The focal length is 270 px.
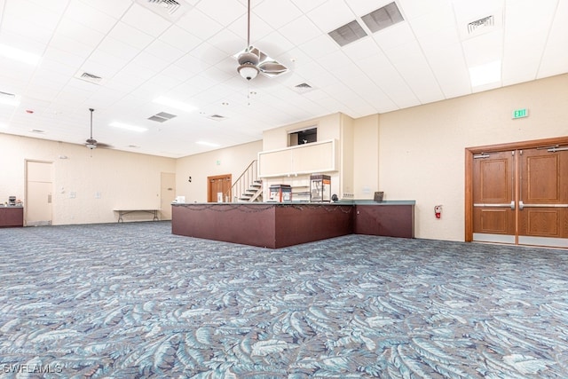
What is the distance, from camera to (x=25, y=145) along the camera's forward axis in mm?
10836

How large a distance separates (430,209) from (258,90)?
5.40m

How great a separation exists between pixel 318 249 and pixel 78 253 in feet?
14.2

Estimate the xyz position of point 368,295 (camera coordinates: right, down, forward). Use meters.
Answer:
(0.83, 1.04, 2.68)

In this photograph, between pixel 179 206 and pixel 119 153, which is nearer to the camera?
pixel 179 206

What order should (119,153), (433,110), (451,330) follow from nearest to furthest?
1. (451,330)
2. (433,110)
3. (119,153)

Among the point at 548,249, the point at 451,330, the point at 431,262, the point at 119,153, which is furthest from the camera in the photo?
the point at 119,153

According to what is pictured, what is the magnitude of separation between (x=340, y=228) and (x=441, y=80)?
423 cm

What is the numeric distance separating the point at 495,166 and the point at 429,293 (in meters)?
5.35

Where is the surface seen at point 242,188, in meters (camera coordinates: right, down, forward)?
(-1.87, -0.04, 12.37)

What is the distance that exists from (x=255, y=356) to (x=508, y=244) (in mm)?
6986

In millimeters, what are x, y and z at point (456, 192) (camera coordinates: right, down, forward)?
(4307, 66, 6793)

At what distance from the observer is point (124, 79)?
602 centimetres

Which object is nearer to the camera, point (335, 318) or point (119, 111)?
point (335, 318)

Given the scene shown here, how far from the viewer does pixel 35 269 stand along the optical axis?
3.64 metres

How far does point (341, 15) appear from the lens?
4.08m

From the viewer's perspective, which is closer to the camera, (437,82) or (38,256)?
(38,256)

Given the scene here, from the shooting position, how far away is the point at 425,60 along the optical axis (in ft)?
17.2

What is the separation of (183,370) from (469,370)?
5.12 feet

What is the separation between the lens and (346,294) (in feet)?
8.86

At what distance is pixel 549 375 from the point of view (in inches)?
57.9

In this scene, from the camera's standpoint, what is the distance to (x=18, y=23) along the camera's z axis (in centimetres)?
415

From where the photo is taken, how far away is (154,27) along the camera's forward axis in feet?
14.1
